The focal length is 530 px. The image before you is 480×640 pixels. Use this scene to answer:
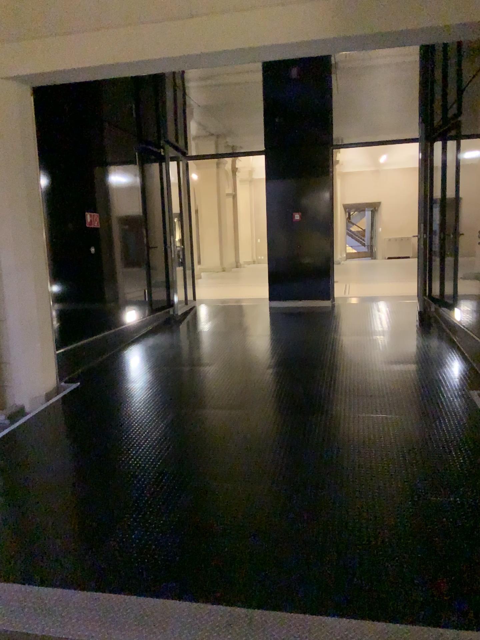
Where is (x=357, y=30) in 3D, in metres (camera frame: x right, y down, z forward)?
(0.88, -2.10, 3.95)

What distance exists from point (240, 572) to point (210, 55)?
372 centimetres

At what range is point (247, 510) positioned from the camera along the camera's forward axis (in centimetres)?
285

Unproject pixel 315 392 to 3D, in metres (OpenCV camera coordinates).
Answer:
(0.64, 0.67, 4.51)

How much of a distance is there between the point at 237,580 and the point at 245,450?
1308 millimetres

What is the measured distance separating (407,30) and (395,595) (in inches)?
146

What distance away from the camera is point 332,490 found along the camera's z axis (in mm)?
2992

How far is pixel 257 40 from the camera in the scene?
162 inches

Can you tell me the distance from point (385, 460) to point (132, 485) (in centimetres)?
155

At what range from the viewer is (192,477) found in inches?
127

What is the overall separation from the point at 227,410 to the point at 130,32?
3137mm

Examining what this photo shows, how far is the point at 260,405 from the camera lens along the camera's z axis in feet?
14.2

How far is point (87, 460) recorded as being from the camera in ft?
11.6

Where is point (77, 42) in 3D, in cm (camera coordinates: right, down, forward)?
(-130, -218, 429)

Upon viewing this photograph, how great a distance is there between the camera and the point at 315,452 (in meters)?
3.47

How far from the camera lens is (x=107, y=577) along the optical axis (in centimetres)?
237

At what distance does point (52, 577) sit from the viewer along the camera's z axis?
241 centimetres
